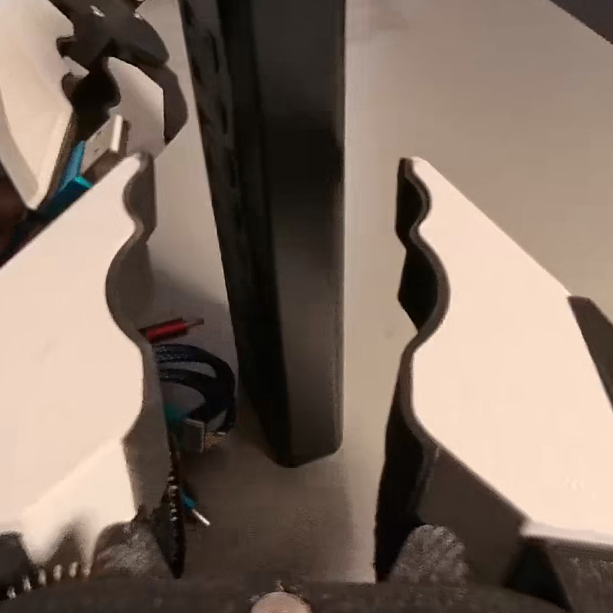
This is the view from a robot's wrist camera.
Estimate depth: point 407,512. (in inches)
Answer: 7.4 in
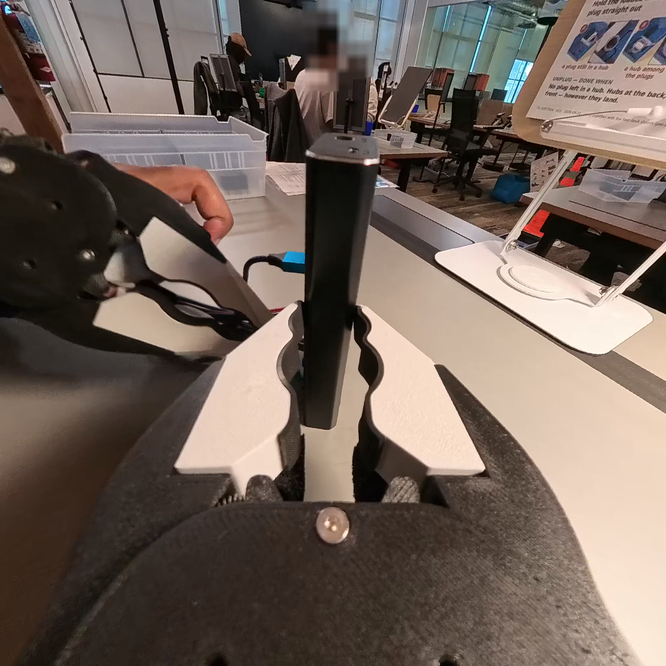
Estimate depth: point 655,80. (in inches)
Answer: 10.7 in
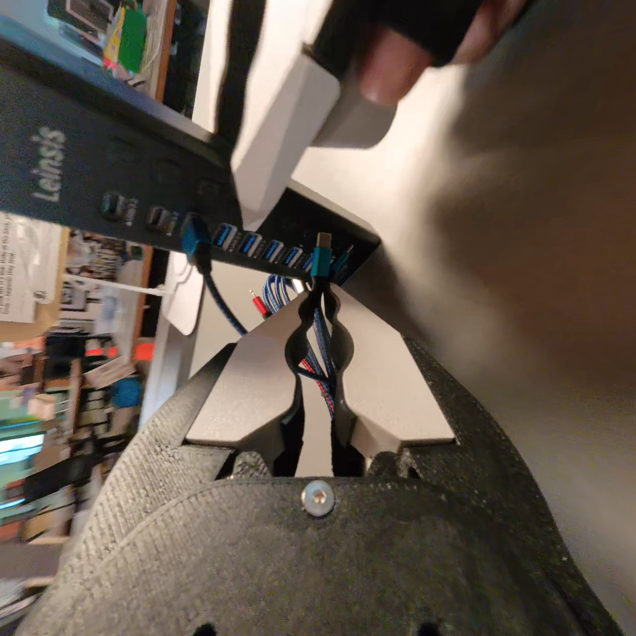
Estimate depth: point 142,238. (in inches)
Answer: 4.3 in
